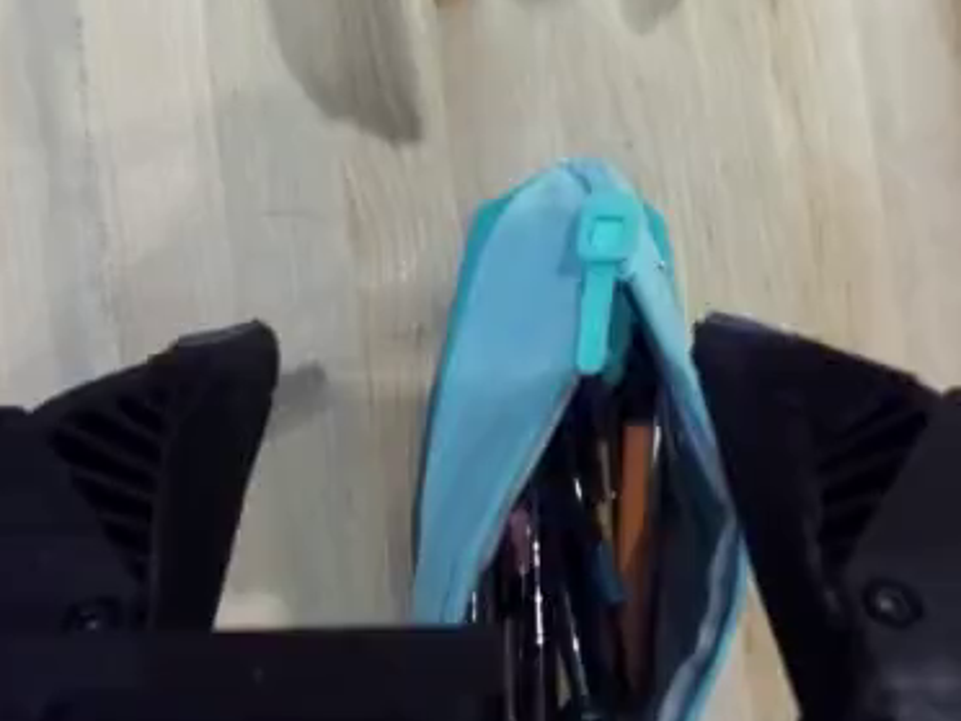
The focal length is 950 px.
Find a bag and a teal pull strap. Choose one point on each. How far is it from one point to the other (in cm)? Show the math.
Bag: at (567, 293), depth ≈ 29.3 cm
Teal pull strap: at (608, 226), depth ≈ 28.4 cm
Offset across the image ≈ 2.3 cm
Depth offset = 29.3 − 28.4 = 0.9 cm
Total distance = √(offset across the image² + depth offset²) = √(2.3² + 0.9²) = 2.5 cm
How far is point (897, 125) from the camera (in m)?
0.409
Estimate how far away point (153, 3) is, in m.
0.367
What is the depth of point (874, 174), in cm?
40.6
